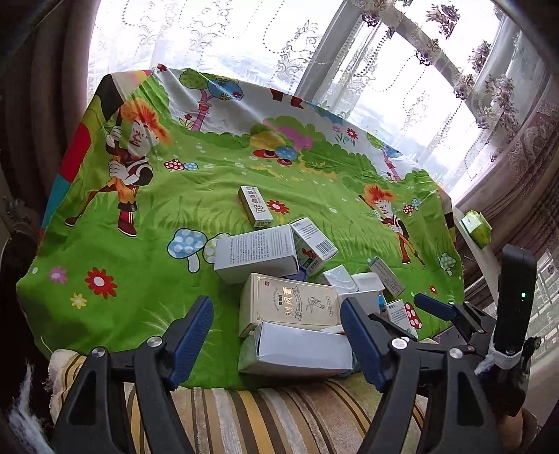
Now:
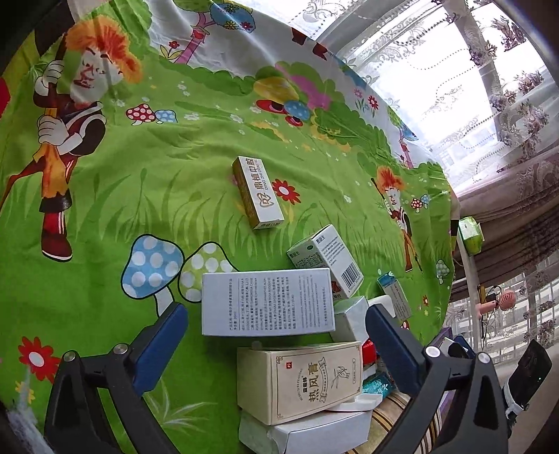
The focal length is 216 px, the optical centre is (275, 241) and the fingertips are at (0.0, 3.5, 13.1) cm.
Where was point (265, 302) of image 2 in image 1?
[250, 246]
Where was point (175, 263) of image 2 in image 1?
[201, 242]
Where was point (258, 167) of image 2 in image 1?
[254, 191]
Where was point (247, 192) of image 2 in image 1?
[247, 205]
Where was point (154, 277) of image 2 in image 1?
[187, 248]
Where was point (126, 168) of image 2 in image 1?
[169, 195]
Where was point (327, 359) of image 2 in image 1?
[300, 288]
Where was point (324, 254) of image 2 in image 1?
[299, 233]
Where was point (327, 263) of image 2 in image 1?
[303, 238]
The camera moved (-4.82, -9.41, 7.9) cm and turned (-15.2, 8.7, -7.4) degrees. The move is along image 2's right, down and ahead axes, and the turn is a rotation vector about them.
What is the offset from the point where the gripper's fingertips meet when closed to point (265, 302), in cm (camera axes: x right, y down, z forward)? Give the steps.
Same point in image 1: (250, 246)
Lens distortion: small
With the camera's turn undone = (250, 246) rotated by (15.2, -8.7, 7.4) degrees = (218, 181)
Parallax in y = 181 - 302 = -121 px
Pixels from centre = 181 - 241 = -60 px
Depth = (focal length * move down - pixels from centre * move ahead) / parallax = (216 * (-9.41) - (-60) * 7.9) / (-121) = (-2032.56 - (-474)) / (-121) = -1558.56 / (-121) = 12.9 cm
Right of the camera = (x - centre x) * depth / focal length = (265 - 275) * 12.9 / 216 = -0.6 cm
Down from the camera = (y - centre y) * depth / focal length = (302 - 241) * 12.9 / 216 = 3.6 cm
Offset = (right, down, depth) - fingertips = (-0.6, 3.6, 12.9) - (0.0, 3.5, 13.1) = (-0.6, 0.1, -0.2) cm
Between the fingers? yes
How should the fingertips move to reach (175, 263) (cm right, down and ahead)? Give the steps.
Same point in image 1: (201, 242)
Lens distortion: small
With the camera's turn undone = (201, 242) rotated by (15.2, -8.7, 7.4) degrees = (162, 168)
Parallax in y = 168 - 263 = -95 px
Pixels from centre = 168 - 241 = -73 px
Depth = (focal length * move down - pixels from centre * move ahead) / parallax = (216 * (-9.41) - (-73) * 7.9) / (-95) = (-2032.56 - (-576.7)) / (-95) = -1455.86 / (-95) = 15.3 cm
Right of the camera ~ -7.7 cm
Down from the camera ~ 1.7 cm
Offset = (right, down, depth) - fingertips = (-7.7, 1.7, 15.3) - (0.0, 3.5, 13.1) = (-7.7, -1.8, 2.2) cm
Between the fingers? no
